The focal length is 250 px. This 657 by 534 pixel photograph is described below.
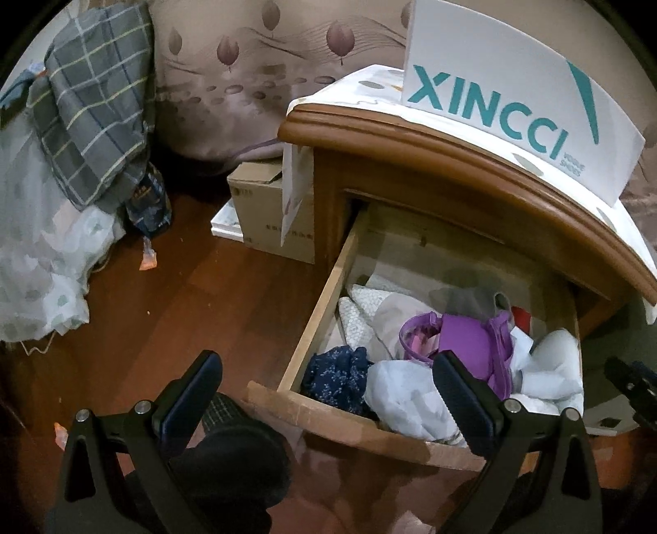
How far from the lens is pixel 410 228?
1.207 feet

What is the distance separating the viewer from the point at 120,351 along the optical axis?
50.7 centimetres

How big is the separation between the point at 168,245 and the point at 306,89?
64.5 centimetres

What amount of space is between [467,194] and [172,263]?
0.786 meters

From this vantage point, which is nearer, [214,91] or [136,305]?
[214,91]

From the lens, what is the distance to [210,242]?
0.736 m

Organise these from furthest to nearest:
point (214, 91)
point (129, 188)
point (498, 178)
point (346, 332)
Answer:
point (129, 188)
point (214, 91)
point (346, 332)
point (498, 178)

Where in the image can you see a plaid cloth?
(95,115)

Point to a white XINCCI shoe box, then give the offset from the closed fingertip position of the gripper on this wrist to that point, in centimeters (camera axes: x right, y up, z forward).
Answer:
[505,110], offset (15.8, 18.4, 1.5)

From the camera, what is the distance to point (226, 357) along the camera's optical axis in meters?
0.536

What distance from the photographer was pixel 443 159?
0.475 feet

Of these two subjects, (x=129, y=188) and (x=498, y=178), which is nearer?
(x=498, y=178)

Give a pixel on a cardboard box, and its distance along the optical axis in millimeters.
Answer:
(263,205), 565 millimeters

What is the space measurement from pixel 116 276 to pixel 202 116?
595 millimetres

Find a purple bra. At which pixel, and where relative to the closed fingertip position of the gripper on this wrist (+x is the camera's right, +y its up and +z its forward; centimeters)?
(472,345), offset (12.8, -2.4, 6.2)

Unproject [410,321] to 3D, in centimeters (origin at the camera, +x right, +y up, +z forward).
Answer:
(7.4, -3.8, 21.7)

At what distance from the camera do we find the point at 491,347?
0.186 meters

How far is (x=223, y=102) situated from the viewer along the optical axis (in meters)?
0.512

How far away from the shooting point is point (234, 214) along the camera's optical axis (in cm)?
74.0

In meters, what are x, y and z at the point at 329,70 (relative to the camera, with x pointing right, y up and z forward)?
(0.003, 0.450, 0.412)

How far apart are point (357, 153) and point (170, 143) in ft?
2.816
